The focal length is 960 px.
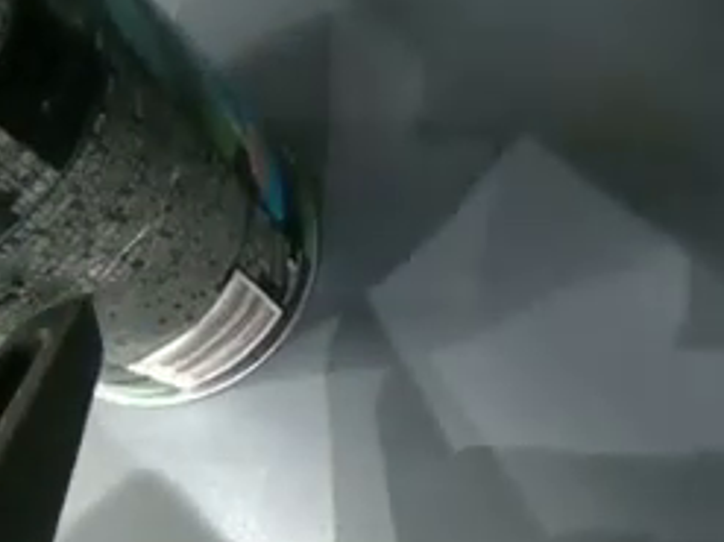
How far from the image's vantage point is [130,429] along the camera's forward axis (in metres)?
0.22

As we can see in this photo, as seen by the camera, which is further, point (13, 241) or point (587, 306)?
point (587, 306)

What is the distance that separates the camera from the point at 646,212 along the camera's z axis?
0.690 ft

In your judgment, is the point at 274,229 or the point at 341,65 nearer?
the point at 274,229

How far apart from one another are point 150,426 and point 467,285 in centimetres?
7.8

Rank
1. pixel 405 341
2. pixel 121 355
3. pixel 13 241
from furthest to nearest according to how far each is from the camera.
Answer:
pixel 405 341 > pixel 121 355 > pixel 13 241

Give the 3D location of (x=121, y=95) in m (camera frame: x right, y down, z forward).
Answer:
(-0.031, -0.023, 0.129)

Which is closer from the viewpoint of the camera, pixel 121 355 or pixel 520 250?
pixel 121 355

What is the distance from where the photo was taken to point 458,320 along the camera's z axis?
211 mm

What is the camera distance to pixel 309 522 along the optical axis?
20.4 centimetres

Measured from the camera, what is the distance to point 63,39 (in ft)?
0.38

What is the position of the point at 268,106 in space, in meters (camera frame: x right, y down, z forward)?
(-0.022, -0.039, 0.236)

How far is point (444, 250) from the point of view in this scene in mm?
217

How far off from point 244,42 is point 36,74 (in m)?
0.13

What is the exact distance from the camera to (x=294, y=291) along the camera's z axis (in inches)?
8.22

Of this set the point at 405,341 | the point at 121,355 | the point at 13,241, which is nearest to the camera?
the point at 13,241

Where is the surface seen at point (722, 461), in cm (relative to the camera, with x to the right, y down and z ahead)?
(7.4, 3.9, 19.1)

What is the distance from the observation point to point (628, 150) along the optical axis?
0.706 ft

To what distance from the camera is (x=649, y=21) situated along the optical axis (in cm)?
22.4

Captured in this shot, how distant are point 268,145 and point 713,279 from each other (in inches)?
3.85

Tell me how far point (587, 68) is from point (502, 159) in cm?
2.9

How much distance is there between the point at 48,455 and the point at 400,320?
11.6 cm

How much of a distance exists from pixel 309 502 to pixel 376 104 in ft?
0.31
